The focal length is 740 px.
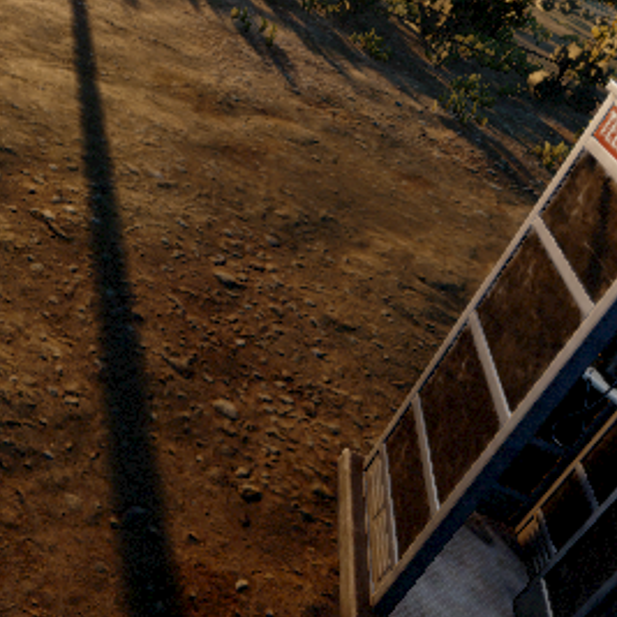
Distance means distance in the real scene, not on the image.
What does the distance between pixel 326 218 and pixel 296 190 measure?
490 mm

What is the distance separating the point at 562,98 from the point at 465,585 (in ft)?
49.9

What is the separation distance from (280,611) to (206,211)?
3741 mm

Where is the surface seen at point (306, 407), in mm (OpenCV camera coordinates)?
(-56, 631, 5178)

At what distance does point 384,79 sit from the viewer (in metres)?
13.6

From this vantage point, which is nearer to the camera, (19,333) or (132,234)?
(19,333)

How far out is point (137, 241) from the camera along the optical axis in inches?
227

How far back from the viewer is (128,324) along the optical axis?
492 cm

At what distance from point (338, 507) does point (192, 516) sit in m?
0.93

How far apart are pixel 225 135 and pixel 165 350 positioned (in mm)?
4044

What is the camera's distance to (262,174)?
25.9 feet

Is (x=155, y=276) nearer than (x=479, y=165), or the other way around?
(x=155, y=276)

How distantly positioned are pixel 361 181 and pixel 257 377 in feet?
14.7

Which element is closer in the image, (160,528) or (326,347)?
(160,528)

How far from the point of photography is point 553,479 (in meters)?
4.75

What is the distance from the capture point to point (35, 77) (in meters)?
7.28

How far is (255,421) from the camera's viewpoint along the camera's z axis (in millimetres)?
4845

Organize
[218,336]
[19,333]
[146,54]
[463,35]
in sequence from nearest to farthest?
[19,333] < [218,336] < [146,54] < [463,35]

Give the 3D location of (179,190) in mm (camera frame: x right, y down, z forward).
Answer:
(-1220, -1111, 6761)

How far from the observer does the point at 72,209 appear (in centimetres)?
568

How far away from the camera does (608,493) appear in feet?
14.2

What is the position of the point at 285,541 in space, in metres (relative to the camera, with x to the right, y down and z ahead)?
(-0.17, 1.22, 4.25)

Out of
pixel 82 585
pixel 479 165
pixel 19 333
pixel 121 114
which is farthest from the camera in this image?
pixel 479 165
